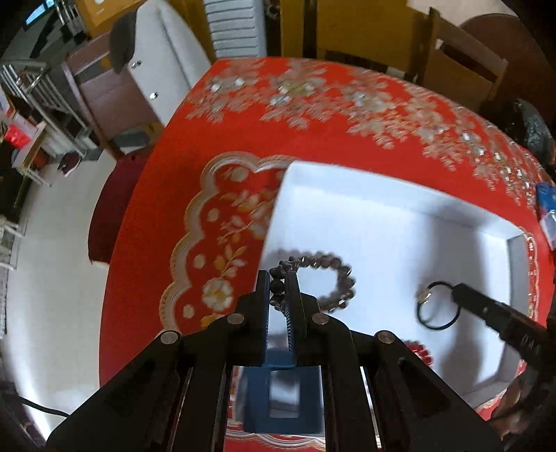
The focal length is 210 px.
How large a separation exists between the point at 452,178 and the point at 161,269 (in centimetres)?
34.7

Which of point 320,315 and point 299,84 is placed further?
point 299,84

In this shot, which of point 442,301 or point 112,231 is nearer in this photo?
point 442,301

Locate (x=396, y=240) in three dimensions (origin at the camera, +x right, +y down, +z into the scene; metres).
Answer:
(0.111, 0.011, 0.173)

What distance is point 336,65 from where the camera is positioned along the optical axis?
279 mm

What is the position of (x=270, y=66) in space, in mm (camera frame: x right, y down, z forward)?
(-9, -261, 277)

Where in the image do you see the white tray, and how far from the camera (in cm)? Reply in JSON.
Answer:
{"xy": [400, 223], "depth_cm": 17.9}

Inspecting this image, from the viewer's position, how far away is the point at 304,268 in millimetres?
168

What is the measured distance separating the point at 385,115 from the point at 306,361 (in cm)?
29.5

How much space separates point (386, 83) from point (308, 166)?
0.267 m

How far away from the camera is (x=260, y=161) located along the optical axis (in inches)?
8.20

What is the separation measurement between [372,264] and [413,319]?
6.6 cm

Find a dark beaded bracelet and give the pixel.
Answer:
(334,278)

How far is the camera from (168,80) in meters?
0.435

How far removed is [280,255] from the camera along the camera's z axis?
0.568ft

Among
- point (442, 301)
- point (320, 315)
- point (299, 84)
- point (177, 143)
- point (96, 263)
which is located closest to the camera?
point (320, 315)

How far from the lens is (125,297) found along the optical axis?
6.54 inches

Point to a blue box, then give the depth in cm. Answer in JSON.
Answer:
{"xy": [278, 393], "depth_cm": 13.4}

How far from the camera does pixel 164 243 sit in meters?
0.184

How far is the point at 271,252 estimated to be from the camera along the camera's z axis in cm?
15.9
